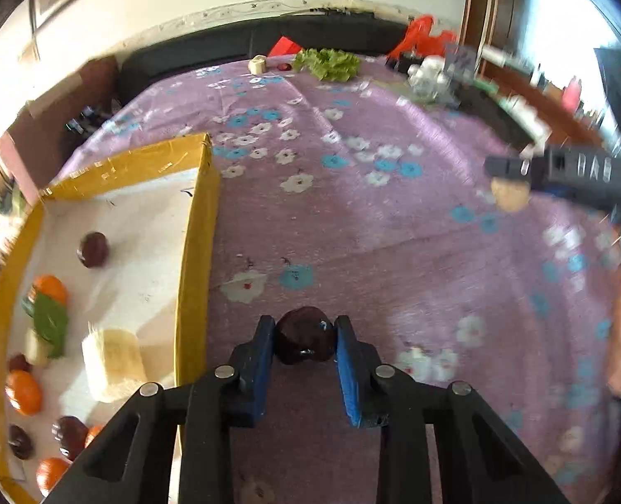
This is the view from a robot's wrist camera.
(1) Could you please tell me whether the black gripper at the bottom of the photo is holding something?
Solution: Yes, it is.
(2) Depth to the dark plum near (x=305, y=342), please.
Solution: 109 mm
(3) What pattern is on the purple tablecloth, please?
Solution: It has a pattern of white and blue flowers.
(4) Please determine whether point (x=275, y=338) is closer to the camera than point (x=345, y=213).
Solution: yes
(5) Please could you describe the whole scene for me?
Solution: A black gripper holds a round, dark, shiny object above a cloth-covered table. To the left is an open box with yellow edges, containing orange and dark round items, a pale block and a green leaf. Leafy greens and some red items lie towards the far end of the table, and another dark gripper reaches in from the right.
